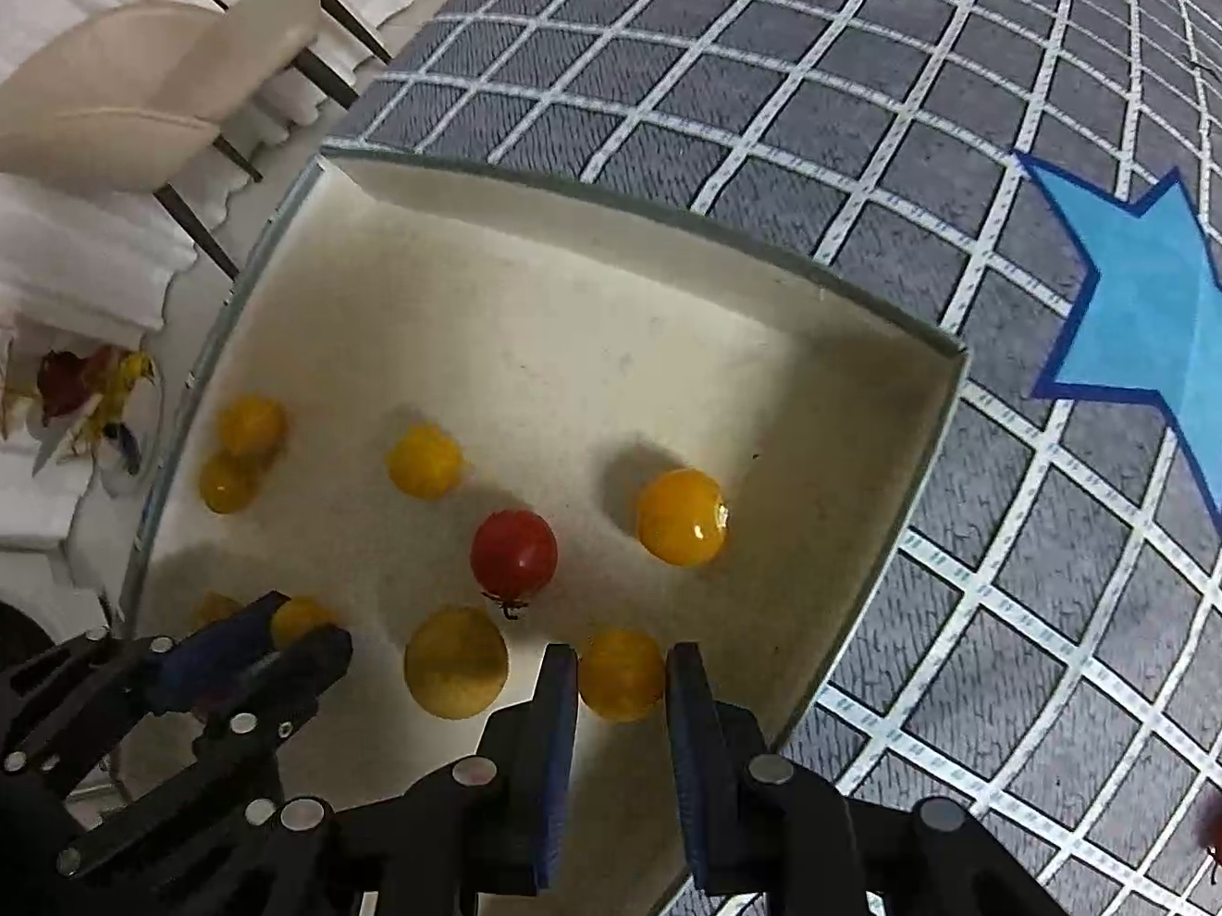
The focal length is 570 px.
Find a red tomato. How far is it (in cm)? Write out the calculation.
Pixel: (516, 553)
Endpoints: (481, 586), (545, 522)
Size in pixels = sqrt((545 - 481)**2 + (586 - 522)**2) = 91 px
Actual size ~ 2.1 cm
Depth = focal length * actual size / size in pixels = 570 * 2.1 / 91 = 13.2 cm
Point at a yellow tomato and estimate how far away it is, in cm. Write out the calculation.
Pixel: (680, 512)
Endpoints: (682, 469), (682, 566)
Size in pixels = 566 - 469 = 97 px
Actual size ~ 2.1 cm
Depth = focal length * actual size / size in pixels = 570 * 2.1 / 97 = 12.3 cm
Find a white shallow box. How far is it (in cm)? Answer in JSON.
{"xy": [593, 345], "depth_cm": 14.7}
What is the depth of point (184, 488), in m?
0.164
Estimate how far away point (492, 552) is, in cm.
12.9
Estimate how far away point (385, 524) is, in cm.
15.9
